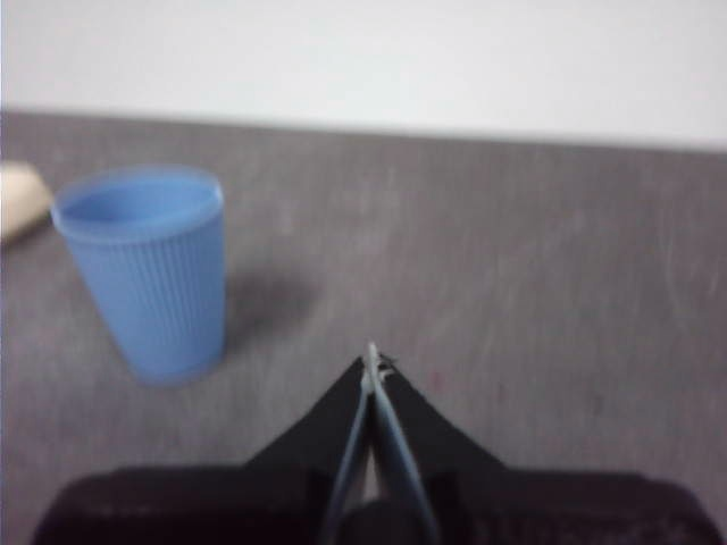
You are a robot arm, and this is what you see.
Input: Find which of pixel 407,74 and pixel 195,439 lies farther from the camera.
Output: pixel 407,74
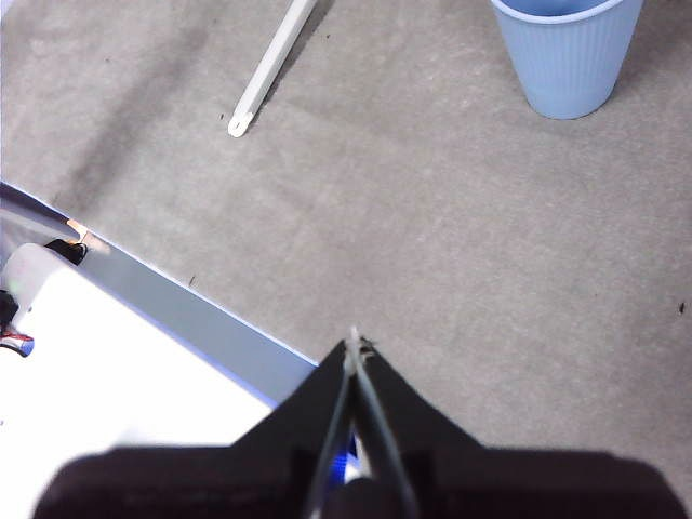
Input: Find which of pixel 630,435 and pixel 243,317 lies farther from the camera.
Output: pixel 243,317
